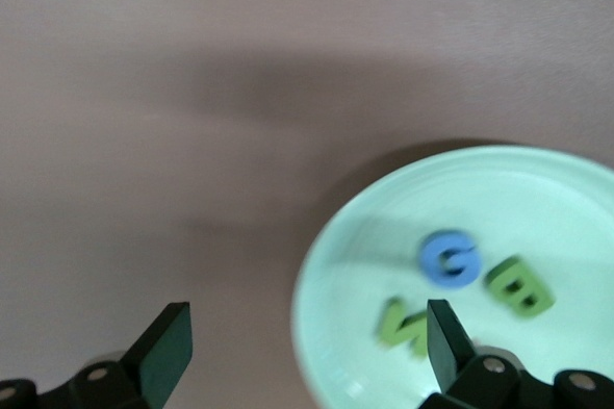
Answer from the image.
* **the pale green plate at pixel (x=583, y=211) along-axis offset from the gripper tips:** 4 cm.
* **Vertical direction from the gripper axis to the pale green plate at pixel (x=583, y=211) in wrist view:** Up.
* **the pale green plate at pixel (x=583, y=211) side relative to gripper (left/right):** Right.
